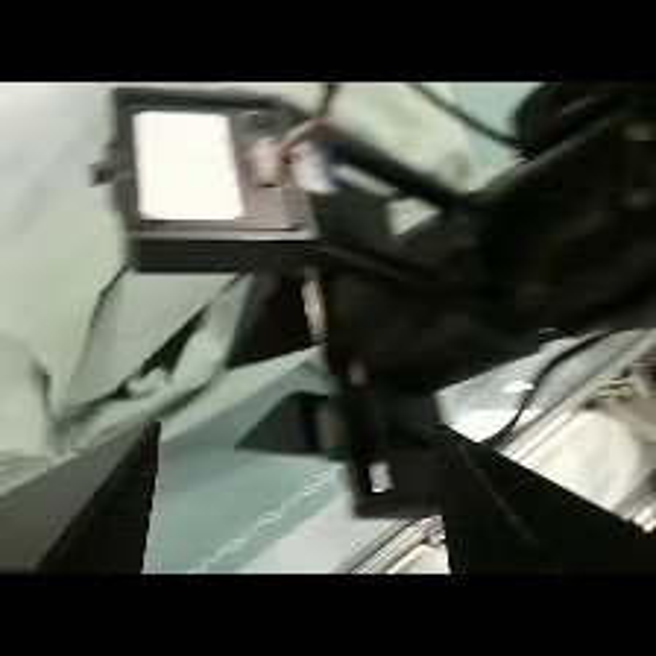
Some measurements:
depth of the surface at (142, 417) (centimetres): 46.2
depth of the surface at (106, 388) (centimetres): 45.3
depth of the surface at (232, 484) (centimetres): 48.7
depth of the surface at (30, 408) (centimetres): 43.4
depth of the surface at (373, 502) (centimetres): 24.3
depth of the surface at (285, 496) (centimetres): 50.3
